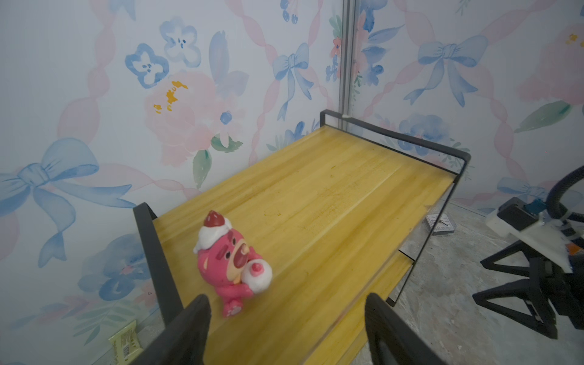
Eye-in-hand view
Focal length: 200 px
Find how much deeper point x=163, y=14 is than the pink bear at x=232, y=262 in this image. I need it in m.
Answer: It's 0.210m farther away.
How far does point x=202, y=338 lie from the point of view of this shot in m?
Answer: Around 0.085m.
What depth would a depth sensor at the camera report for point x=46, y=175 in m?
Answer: Roughly 0.310m.
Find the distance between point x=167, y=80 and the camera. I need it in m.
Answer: It's 0.379m away.
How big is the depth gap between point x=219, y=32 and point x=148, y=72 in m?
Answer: I'd say 0.057m.
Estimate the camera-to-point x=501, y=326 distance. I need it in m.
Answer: Approximately 0.406m.
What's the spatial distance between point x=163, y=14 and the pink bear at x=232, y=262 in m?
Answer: It's about 0.416m.
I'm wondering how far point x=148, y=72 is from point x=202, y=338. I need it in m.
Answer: Close to 0.417m.
